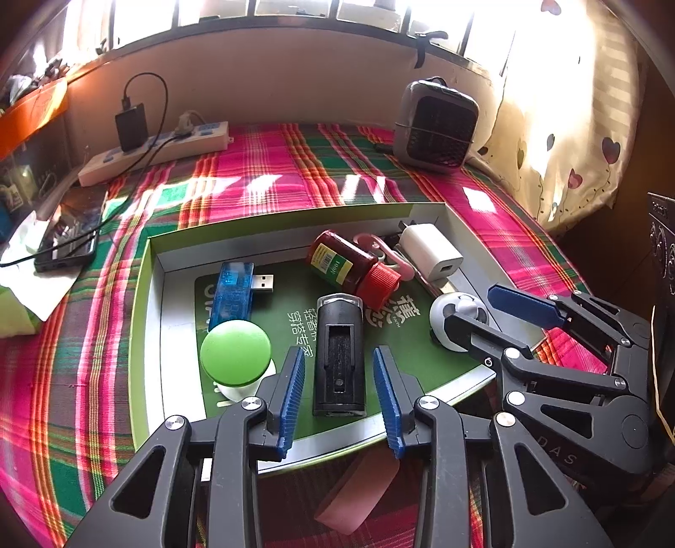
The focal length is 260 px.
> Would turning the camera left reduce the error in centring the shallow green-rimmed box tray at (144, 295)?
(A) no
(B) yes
B
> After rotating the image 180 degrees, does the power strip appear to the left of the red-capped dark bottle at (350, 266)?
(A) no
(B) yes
A
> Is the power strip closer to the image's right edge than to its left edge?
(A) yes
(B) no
B
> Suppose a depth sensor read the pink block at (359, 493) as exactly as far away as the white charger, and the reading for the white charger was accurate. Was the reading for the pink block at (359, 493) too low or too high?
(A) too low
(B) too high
B
